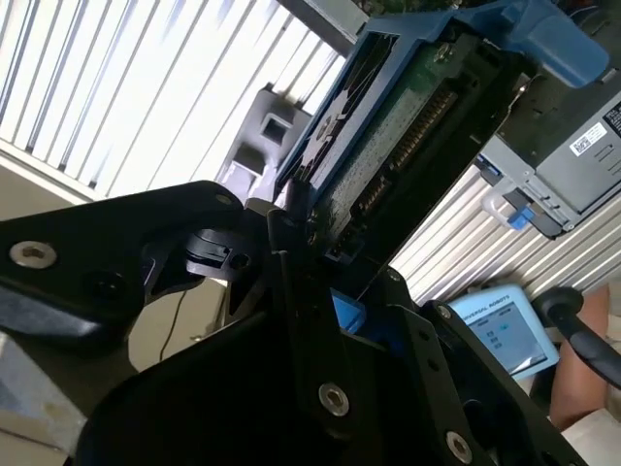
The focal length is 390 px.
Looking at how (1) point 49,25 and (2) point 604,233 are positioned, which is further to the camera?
(2) point 604,233

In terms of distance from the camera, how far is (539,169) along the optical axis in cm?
31.0

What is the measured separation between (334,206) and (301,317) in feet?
0.195

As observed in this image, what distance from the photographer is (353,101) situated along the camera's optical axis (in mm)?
166

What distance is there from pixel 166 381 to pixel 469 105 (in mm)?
97

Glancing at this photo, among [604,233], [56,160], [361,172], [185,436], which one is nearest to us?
[185,436]

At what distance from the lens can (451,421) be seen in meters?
0.074

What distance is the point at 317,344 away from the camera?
77 millimetres

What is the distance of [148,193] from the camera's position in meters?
0.097

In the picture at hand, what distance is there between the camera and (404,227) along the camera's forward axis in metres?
0.117

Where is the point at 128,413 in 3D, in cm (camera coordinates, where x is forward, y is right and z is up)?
(5.7, -2.7, -2.7)

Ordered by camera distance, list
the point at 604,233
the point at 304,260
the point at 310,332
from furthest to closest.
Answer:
the point at 604,233 → the point at 304,260 → the point at 310,332

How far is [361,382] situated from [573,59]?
90 millimetres

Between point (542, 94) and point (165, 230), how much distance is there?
38.5 cm

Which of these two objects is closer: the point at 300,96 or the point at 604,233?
the point at 300,96

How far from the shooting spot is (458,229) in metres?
0.527

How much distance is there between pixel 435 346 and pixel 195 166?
44.5 centimetres

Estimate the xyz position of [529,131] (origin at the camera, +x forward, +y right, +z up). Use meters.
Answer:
(0.342, 0.197, 0.089)

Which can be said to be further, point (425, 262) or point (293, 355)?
point (425, 262)

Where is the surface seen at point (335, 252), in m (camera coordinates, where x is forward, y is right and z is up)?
(0.123, 0.008, -0.007)

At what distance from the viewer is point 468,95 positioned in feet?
0.335

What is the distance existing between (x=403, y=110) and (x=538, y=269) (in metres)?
0.548

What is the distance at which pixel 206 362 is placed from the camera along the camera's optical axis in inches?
2.81
